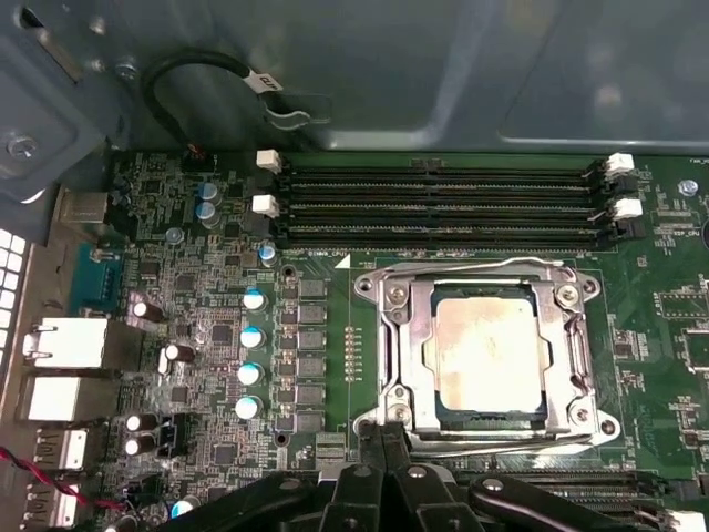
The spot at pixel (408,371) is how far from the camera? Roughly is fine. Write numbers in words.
One hundred sixty-nine millimetres.
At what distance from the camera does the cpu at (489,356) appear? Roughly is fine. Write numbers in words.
One hundred sixty-eight millimetres.
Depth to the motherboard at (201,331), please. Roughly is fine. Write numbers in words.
One hundred seventy-eight millimetres.
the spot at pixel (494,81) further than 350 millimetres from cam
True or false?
False.
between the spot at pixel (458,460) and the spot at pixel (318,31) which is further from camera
The spot at pixel (458,460).
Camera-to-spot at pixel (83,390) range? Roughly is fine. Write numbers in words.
One hundred forty-eight millimetres.
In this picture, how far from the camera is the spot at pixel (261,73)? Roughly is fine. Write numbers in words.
One hundred fifty-seven millimetres.
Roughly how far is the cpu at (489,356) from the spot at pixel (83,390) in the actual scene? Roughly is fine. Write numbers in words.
One hundred forty-five millimetres.
